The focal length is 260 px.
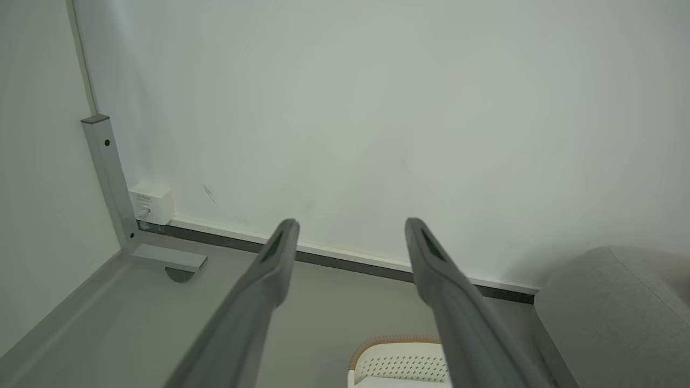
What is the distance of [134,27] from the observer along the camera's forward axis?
0.50 meters

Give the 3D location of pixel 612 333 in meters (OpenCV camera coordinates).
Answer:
(0.492, 0.235, 0.452)

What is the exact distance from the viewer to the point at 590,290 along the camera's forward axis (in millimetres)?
518

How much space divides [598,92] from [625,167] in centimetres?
20.9

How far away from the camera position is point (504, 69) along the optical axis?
49.4 centimetres

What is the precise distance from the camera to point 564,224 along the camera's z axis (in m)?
0.66

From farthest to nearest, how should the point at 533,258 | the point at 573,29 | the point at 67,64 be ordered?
the point at 533,258 > the point at 573,29 > the point at 67,64

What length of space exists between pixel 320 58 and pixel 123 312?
2.234 ft

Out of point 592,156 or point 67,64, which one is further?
point 592,156

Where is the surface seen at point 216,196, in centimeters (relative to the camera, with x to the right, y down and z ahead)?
(-33.9, -2.6, 68.7)

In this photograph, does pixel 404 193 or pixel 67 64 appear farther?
pixel 404 193

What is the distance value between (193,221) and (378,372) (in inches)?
23.92

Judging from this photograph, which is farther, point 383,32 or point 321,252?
point 321,252

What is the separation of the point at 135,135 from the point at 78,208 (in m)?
0.24

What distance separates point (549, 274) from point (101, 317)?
3.741 feet

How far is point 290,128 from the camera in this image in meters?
0.58

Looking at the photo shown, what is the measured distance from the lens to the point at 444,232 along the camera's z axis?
69.8 centimetres

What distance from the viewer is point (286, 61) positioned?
1.689 feet

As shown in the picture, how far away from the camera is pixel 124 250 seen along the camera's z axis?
1.912 ft

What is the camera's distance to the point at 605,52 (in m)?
0.46

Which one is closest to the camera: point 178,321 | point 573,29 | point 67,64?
point 67,64

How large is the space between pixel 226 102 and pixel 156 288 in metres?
0.47

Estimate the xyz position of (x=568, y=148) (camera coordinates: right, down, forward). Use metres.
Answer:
(0.493, -0.128, 0.561)
